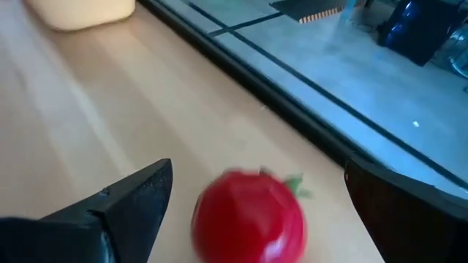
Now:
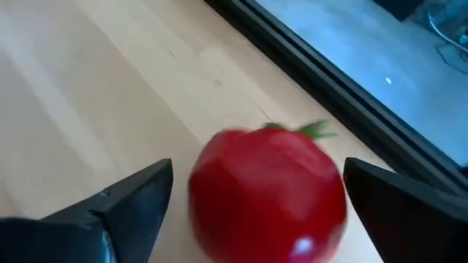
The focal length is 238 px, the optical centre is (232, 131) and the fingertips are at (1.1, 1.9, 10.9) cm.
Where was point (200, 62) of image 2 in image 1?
[229, 129]
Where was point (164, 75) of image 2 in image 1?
[199, 141]
